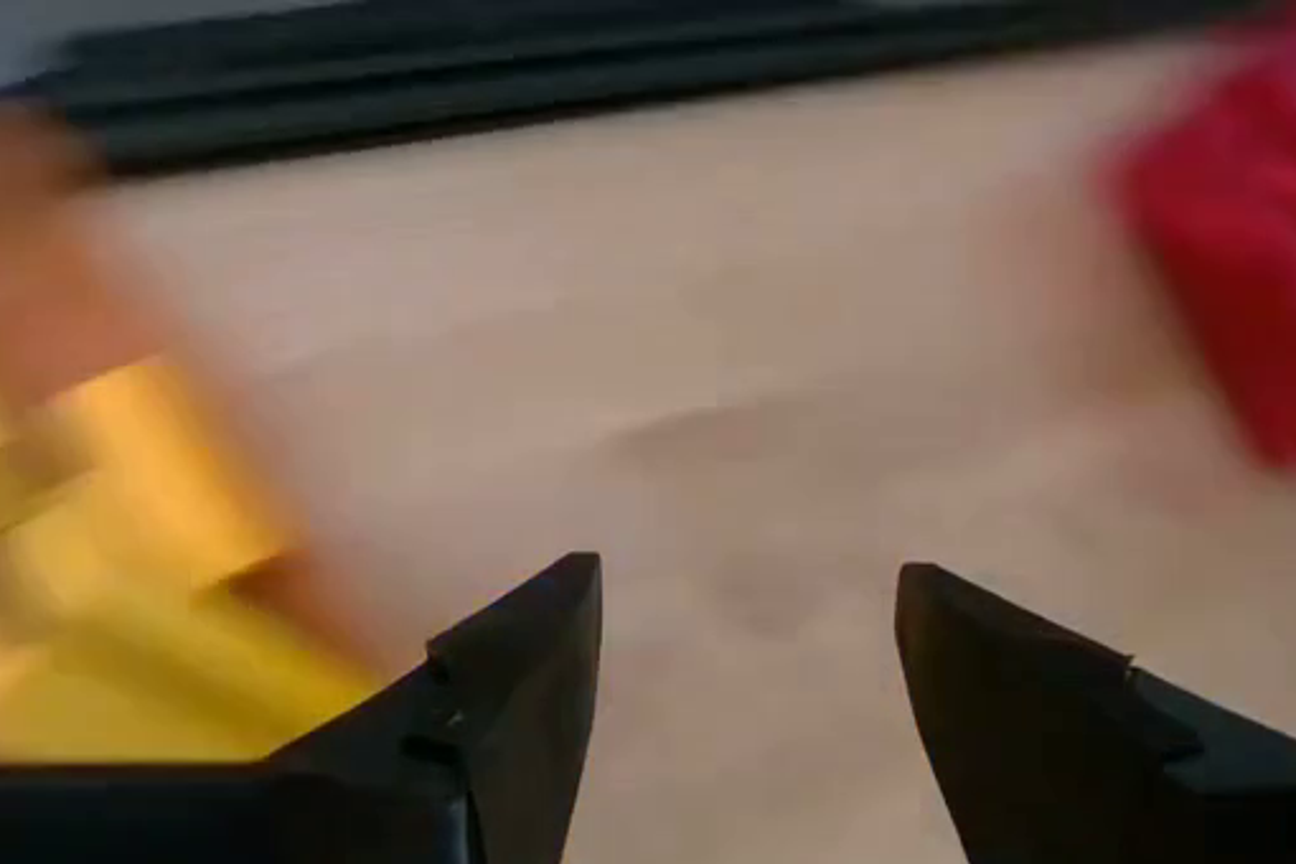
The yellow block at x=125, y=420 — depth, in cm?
20.0 cm.
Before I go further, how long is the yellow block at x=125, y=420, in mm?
58 mm.
